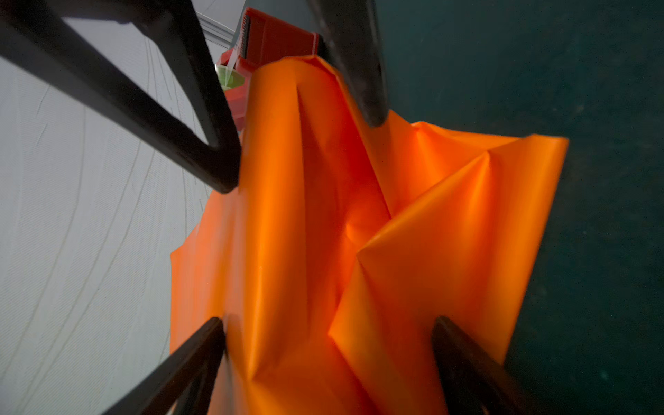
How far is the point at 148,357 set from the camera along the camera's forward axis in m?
0.334

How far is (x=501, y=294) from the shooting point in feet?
0.270

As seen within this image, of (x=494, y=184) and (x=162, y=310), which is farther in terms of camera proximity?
(x=162, y=310)

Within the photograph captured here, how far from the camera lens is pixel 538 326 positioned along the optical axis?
2.91 inches

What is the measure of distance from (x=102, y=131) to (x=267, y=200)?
479 mm

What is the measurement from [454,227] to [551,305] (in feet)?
0.114

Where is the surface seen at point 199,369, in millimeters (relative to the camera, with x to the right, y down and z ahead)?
(-43, 52, 77)

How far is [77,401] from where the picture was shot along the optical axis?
285mm

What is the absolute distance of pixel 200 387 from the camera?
80 mm

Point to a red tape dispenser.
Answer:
(277, 39)

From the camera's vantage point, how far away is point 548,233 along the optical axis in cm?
7.4

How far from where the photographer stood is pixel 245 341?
7.0 cm

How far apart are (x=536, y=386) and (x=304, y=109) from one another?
0.113 m

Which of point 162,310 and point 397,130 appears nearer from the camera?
point 397,130

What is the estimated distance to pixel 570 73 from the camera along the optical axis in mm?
73

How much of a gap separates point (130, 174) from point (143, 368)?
0.910 feet

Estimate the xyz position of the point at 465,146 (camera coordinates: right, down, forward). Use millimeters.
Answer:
(56, -22, 96)

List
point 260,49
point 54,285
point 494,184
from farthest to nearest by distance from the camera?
point 54,285
point 260,49
point 494,184
